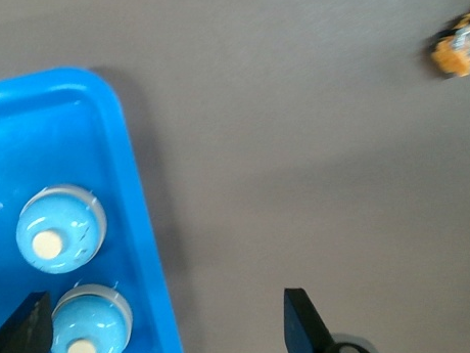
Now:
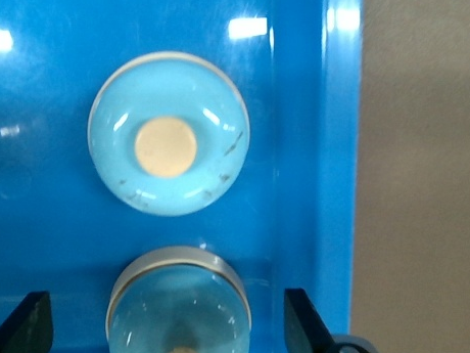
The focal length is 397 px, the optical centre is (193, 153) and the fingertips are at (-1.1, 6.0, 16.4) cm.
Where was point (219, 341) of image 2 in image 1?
[102, 334]
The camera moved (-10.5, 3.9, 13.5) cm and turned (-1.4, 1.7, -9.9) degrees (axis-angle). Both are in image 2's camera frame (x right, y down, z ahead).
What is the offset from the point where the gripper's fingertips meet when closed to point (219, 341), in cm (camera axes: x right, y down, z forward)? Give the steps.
Same point in image 1: (102, 334)
Lens distortion: small
Without the rotation = (102, 334) rotated by (1.4, -1.7, 9.9) degrees = (62, 305)
Disparity in x = 62 - 219 = -157 px
Pixels from centre = 62 - 193 = -131 px
Depth = (focal length * move right - pixels from centre * move ahead) / disparity = (397 * (-10.5) - (-131) * 13.5) / (-157) = (-4168.5 - (-1768.5)) / (-157) = -2400 / (-157) = 15.3 cm
Right of the camera = (x - centre x) * depth / focal length = (219 - 193) * 15.3 / 397 = 1.0 cm
Down from the camera = (y - centre y) * depth / focal length = (341 - 153) * 15.3 / 397 = 7.2 cm
Offset = (right, down, depth) - fingertips = (1.0, 7.2, 15.3) - (-1.1, 6.0, 16.4) = (2.1, 1.2, -1.1) cm
If I closed now, would that point be between the fingertips? maybe
